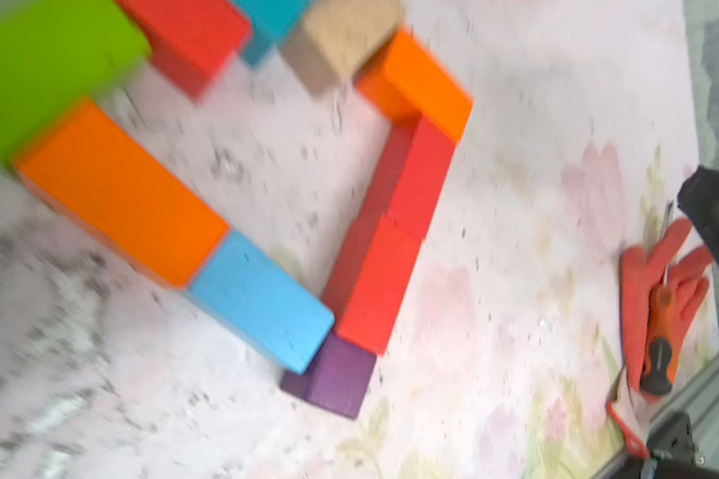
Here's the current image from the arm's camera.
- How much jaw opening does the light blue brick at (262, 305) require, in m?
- 0.030 metres.
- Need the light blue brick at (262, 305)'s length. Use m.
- 0.058 metres.
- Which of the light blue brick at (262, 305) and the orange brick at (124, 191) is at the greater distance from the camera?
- The light blue brick.
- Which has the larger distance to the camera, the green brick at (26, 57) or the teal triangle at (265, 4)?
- The teal triangle.
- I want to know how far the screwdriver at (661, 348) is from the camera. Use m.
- 0.407 metres.
